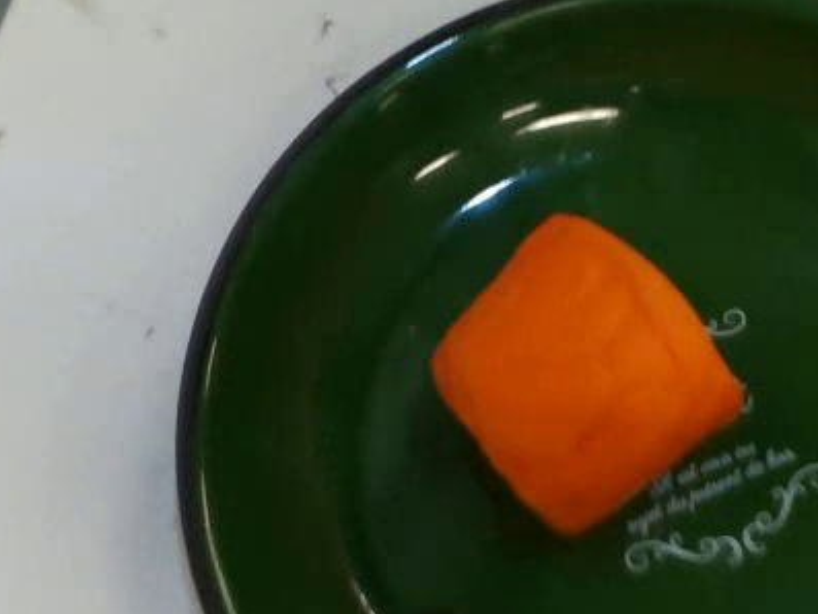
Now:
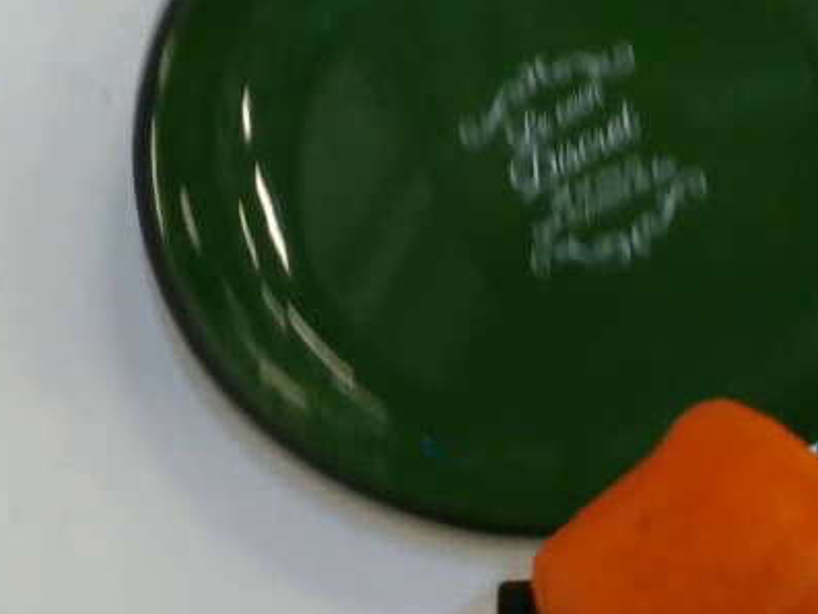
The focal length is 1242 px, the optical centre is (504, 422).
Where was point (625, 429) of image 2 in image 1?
out of view
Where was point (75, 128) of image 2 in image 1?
[110, 366]
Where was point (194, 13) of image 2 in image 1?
[260, 259]
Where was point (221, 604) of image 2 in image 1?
out of view
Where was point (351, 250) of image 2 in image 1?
[417, 531]
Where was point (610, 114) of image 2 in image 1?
hidden
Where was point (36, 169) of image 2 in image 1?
[61, 411]
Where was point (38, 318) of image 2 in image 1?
[48, 587]
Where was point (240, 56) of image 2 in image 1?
[306, 305]
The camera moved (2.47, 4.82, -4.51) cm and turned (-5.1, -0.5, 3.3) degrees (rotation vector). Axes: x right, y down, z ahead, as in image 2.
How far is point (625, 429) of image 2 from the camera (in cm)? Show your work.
In image 1: out of view, so can't triangulate
Depth: about 32.4 cm
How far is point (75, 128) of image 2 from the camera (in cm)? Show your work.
In image 1: (110, 366)
Lens distortion: small
Without the rotation = (110, 366) rotated by (5.1, 0.5, -3.3) degrees = (113, 278)
Disparity in y = 278 - 128 = 150 px
Pixels from centre = 278 - 422 = -144 px
Depth = (focal length * move down - pixels from centre * move ahead) / disparity = (1242 * 4.82 - (-144) * (-4.51)) / 150 = (5986.44 - 649.44) / 150 = 5337 / 150 = 35.6 cm
